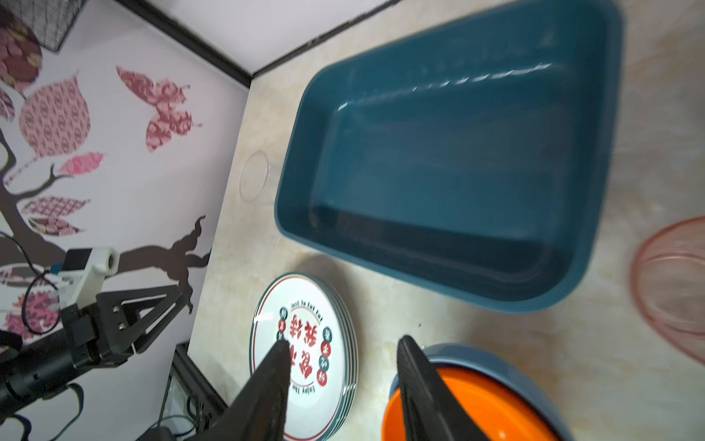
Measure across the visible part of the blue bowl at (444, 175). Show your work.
Actual size ~ 35.2 cm
Opposite edges: (302, 97), (608, 168)
Size in pixels = sqrt((608 - 302)**2 + (168 - 97)**2) = 314 px
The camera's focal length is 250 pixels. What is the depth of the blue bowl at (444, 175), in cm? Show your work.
Distance from the camera = focal length * actual size / size in pixels = 250 * 35.2 / 314 = 28.0 cm
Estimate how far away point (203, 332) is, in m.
0.587
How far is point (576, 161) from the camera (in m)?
0.213
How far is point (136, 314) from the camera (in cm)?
32.1
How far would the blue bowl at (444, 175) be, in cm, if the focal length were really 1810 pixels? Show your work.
Distance from the camera = focal length * actual size / size in pixels = 1810 * 35.2 / 314 = 202.9 cm
